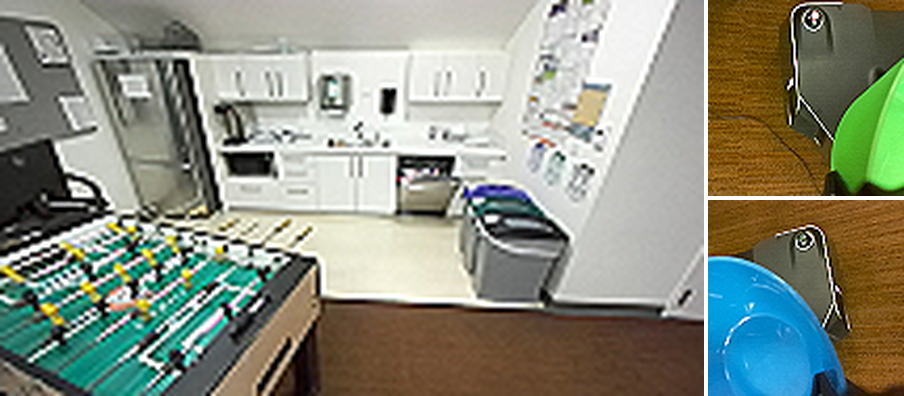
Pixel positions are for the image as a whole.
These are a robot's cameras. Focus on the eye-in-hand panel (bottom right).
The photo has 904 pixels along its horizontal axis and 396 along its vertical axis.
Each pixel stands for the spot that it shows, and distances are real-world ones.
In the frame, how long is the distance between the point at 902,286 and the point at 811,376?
68.5cm

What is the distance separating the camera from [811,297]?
1.816 feet

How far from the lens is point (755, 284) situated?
157 millimetres

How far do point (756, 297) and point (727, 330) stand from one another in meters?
0.052

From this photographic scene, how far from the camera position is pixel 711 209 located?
3.465ft

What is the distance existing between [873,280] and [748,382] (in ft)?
2.230

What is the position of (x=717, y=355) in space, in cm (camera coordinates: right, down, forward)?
(-9.0, 5.8, 18.7)

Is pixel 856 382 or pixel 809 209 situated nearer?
pixel 856 382

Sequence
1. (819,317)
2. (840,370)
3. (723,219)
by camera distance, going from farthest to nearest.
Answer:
(723,219) > (819,317) > (840,370)

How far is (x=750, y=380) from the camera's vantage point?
18.0 centimetres

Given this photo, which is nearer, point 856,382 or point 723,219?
point 856,382

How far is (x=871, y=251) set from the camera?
778 millimetres

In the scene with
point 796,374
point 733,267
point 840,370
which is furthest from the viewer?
point 796,374

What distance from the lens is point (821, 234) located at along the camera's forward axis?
589 mm

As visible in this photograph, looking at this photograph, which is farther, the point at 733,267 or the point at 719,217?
the point at 719,217

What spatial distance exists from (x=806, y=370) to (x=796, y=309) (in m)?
0.057

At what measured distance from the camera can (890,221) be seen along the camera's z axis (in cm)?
76.8

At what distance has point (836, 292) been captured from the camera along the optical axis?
0.567m

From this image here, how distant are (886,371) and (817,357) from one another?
2.222ft

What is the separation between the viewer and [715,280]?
15.9cm

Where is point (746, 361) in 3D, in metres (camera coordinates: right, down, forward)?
(-0.058, 0.063, 0.183)

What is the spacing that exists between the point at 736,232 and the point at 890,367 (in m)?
0.967

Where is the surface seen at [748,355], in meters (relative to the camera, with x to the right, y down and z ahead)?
(-0.056, 0.056, 0.183)
